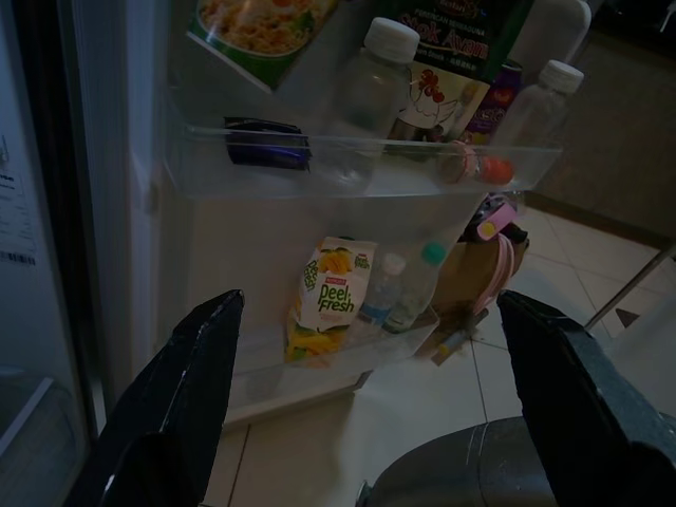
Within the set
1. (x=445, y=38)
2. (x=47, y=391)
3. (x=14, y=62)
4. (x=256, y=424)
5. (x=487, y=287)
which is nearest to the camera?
(x=14, y=62)

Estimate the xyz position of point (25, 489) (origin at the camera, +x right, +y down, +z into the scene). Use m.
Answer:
(-0.378, 0.282, 0.504)

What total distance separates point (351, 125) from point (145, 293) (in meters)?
0.27

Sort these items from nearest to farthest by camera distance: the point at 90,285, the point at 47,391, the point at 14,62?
the point at 14,62
the point at 90,285
the point at 47,391

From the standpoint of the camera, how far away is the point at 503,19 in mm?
378

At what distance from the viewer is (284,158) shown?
1.103 ft

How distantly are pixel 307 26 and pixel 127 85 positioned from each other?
0.446ft

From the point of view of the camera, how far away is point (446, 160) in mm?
387

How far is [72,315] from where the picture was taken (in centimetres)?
47.0

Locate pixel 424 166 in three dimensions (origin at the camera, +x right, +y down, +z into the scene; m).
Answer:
(0.077, -0.081, 0.384)

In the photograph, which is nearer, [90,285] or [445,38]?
[445,38]

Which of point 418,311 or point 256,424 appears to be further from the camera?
point 256,424

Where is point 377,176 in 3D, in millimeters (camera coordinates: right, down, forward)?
(33, -68, 369)

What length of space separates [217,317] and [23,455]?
1.854 ft

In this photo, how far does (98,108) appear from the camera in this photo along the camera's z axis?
0.31 m

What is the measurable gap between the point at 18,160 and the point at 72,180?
1.59 inches

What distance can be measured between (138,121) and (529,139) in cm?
38.1

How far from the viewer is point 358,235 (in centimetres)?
51.9

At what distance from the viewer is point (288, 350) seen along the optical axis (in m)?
0.58

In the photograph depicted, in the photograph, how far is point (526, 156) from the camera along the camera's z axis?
0.43 meters

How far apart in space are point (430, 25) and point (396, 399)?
2.808ft

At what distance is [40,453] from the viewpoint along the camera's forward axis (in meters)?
0.52

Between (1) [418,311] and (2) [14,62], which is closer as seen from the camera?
(2) [14,62]
